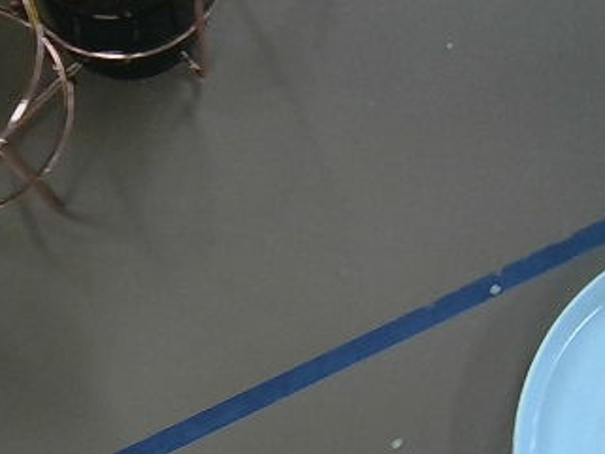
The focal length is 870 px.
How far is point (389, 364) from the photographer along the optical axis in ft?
1.189

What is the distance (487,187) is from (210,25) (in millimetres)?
137

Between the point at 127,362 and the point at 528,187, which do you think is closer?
the point at 127,362

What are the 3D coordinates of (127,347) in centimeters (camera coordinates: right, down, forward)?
(-7.1, 4.9, 34.8)

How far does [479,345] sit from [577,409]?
46 mm

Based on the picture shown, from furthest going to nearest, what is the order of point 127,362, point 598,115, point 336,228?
point 598,115 > point 336,228 > point 127,362

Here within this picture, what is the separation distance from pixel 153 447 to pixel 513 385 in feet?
0.490

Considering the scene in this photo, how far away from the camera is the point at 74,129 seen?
0.365 meters

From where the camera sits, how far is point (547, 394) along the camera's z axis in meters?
0.366

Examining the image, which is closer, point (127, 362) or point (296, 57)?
point (127, 362)

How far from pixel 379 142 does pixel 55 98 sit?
5.47 inches

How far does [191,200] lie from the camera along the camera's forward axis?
1.197ft

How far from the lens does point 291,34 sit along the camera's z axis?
0.387 metres

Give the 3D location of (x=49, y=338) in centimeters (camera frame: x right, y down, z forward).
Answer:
(-10.2, 4.5, 34.4)

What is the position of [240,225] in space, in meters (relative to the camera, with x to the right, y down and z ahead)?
(-0.026, -0.001, 0.366)

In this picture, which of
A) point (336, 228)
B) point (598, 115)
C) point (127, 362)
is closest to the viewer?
point (127, 362)

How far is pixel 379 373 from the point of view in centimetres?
36.1

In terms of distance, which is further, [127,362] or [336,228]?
[336,228]

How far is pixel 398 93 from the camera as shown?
1.273 feet

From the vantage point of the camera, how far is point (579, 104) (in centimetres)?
39.8

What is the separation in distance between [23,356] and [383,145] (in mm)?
174

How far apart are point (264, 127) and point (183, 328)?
3.65 inches

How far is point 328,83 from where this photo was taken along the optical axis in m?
0.385
